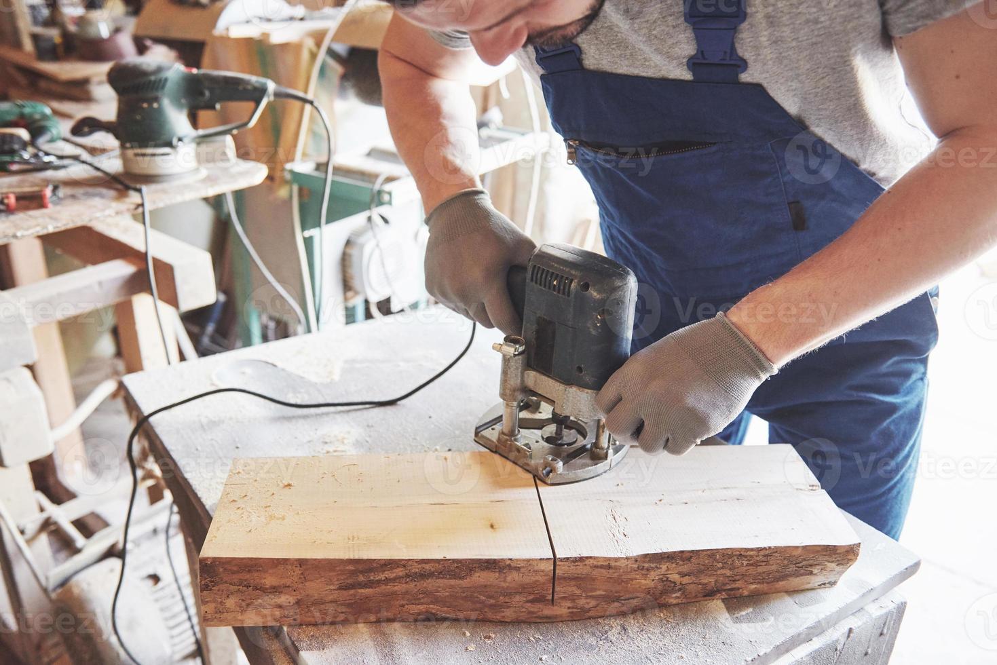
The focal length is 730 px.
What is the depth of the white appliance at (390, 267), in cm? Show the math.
Endpoints: (391, 210), (391, 311)
Real size: about 33.9 cm
Apparent size = 311 - 210 = 101 px
Depth = focal length * real size / apparent size = 730 * 33.9 / 101 = 245.0 cm
